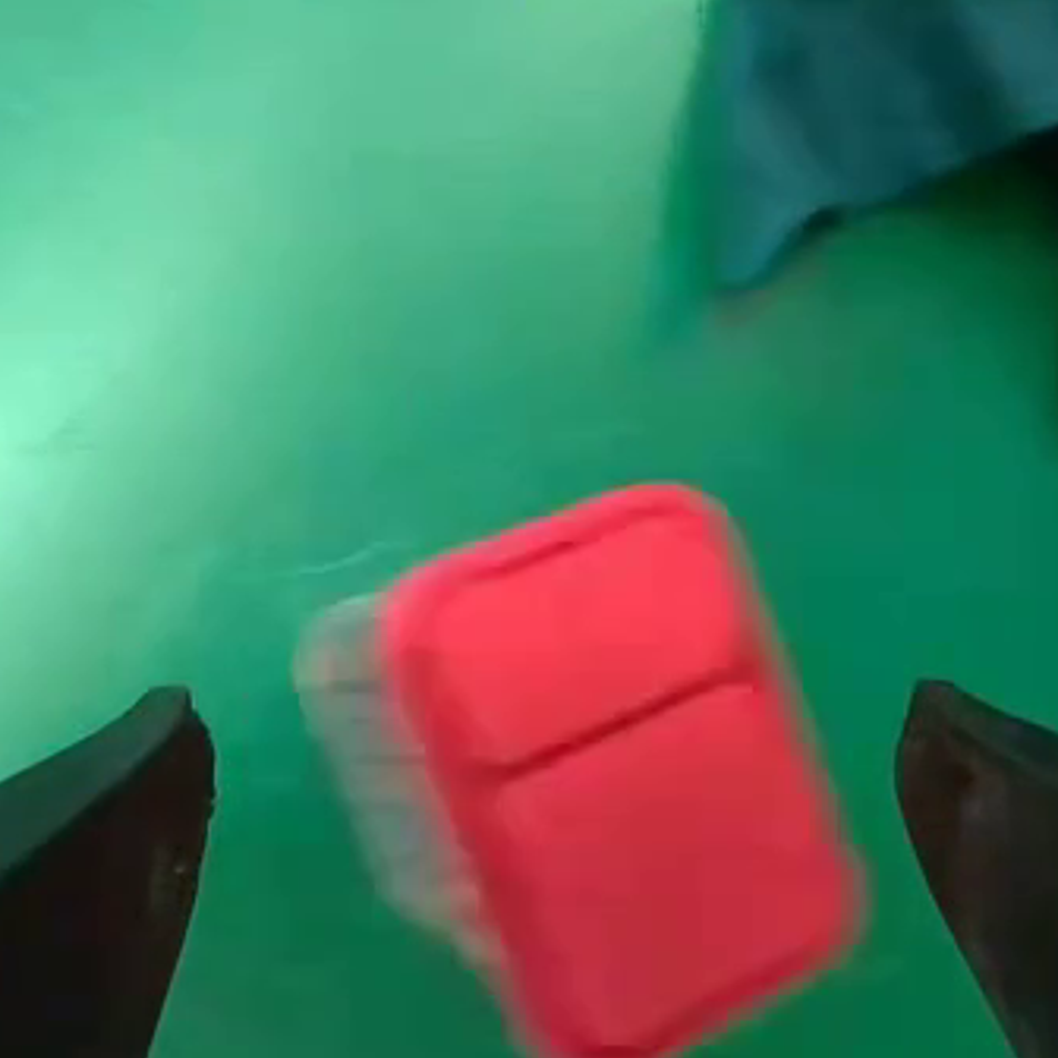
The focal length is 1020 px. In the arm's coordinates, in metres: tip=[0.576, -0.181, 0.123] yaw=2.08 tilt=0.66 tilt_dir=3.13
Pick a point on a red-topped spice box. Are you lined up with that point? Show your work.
Red-topped spice box: at (609, 773)
Where the gripper would land if it went straight down: (510, 744)
Gap right in the picture ≈ 0.012 m
Gap up in the picture ≈ -0.002 m
Picture right, in the arm's axes = (cos(yaw), sin(yaw)) = (cos(2.08), sin(2.08)) = (-0.487, 0.873)
Picture up, in the arm's axes = (-sin(yaw), cos(yaw)) = (-0.873, -0.487)
Move = gap right × picture right + gap up × picture up = 0.012 × (-0.487, 0.873) + (-0.002) × (-0.873, -0.487) = (-0.004, 0.011) m
New position = tip + move = (0.576, -0.181) + (-0.004, 0.011) = (0.572, -0.170) m
Length of the move = √((-0.004)² + 0.011²) = 0.012 m
Lined up (within 0.02 m)? 0.012 < 0.02, so yes
